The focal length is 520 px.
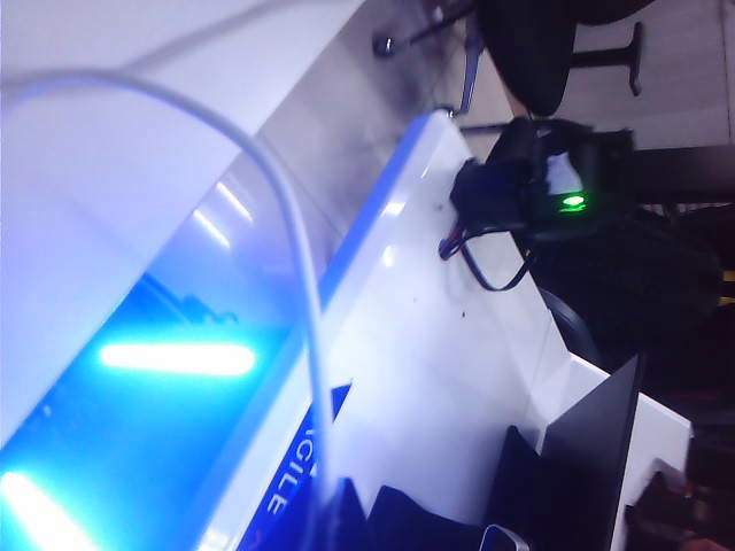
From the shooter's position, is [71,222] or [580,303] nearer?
[71,222]

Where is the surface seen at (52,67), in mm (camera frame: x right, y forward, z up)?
(-143, 230, 93)

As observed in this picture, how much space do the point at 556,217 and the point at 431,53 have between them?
1.443 meters

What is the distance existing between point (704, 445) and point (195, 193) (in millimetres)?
655

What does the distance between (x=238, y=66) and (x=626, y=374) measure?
0.362 metres

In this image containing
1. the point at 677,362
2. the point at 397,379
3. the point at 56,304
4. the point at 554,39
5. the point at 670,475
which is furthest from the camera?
the point at 554,39

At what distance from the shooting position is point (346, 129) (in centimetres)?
135.0

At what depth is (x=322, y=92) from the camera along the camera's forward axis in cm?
127.8

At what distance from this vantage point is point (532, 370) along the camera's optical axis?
1.963 ft

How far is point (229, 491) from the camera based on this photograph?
28.3 cm

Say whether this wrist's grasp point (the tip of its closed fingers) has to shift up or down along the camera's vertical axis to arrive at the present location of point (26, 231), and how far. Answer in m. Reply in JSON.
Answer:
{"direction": "up", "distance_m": 0.057}

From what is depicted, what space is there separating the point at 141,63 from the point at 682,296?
43.89 inches

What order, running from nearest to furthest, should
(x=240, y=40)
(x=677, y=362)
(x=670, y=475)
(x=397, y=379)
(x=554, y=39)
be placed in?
(x=240, y=40) < (x=397, y=379) < (x=670, y=475) < (x=677, y=362) < (x=554, y=39)

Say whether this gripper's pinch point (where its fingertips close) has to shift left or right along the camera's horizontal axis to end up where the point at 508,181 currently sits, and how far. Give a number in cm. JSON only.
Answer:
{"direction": "right", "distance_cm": 11.5}

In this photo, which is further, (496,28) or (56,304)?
(496,28)

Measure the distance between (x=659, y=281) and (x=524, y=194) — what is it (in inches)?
32.87

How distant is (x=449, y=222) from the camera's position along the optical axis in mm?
465

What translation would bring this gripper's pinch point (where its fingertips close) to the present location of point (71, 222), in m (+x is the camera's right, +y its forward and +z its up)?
(-0.128, 0.141, 0.063)

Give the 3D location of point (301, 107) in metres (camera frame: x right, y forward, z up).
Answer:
(-0.177, 1.223, 0.397)

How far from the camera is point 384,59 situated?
1.483m

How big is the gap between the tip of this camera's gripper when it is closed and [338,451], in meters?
0.269

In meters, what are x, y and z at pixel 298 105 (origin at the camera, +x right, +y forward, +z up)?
(-0.184, 1.216, 0.400)

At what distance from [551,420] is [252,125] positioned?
1.652ft

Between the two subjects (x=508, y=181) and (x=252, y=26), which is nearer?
(x=252, y=26)

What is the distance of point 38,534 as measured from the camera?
256mm

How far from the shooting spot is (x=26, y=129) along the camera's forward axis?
0.222 m

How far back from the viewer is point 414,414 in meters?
0.417
